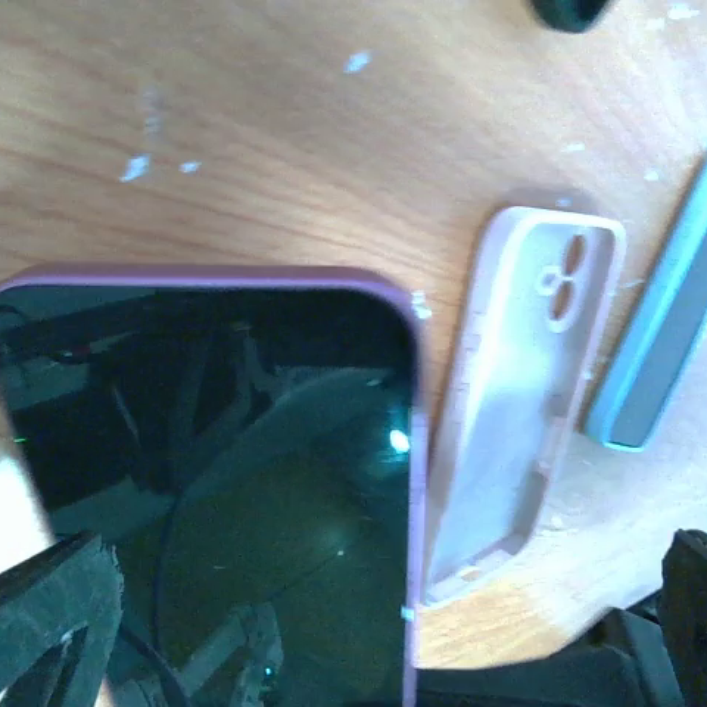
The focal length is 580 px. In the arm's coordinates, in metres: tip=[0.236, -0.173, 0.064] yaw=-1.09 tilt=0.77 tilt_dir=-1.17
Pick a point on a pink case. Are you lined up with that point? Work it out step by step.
Pink case: at (78, 273)
Spot straight below the gripper: (344, 531)
Gap right in the image ~ -0.023 m
Gap up in the image ~ 0.045 m
Image right, in the arm's axes = (cos(yaw), sin(yaw)) = (cos(-1.09), sin(-1.09)) = (0.462, -0.887)
Image up, in the arm's axes = (-sin(yaw), cos(yaw)) = (0.887, 0.462)
Move = gap right * image right + gap up * image up = -0.023 * (0.462, -0.887) + 0.045 * (0.887, 0.462) = (0.029, 0.041) m
Target = tip + move = (0.236, -0.173) + (0.029, 0.041) = (0.265, -0.132) m
Distance to move = sqrt(0.029**2 + 0.041**2) = 0.050 m
Lined up (within 0.02 m)? 0.050 >= 0.02, so no
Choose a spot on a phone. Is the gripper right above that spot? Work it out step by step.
Phone: at (215, 419)
Spot straight below the gripper: (344, 531)
Gap right in the image ~ -0.013 m
Gap up in the image ~ 0.023 m
Image right, in the arm's axes = (cos(yaw), sin(yaw)) = (cos(-1.09), sin(-1.09)) = (0.462, -0.887)
Image up, in the arm's axes = (-sin(yaw), cos(yaw)) = (0.887, 0.462)
Move = gap right * image right + gap up * image up = -0.013 * (0.462, -0.887) + 0.023 * (0.887, 0.462) = (0.014, 0.022) m
Target = tip + move = (0.236, -0.173) + (0.014, 0.022) = (0.250, -0.151) m
Distance to move = sqrt(0.014**2 + 0.022**2) = 0.026 m
Lined up (within 0.02 m)? 0.026 >= 0.02, so no
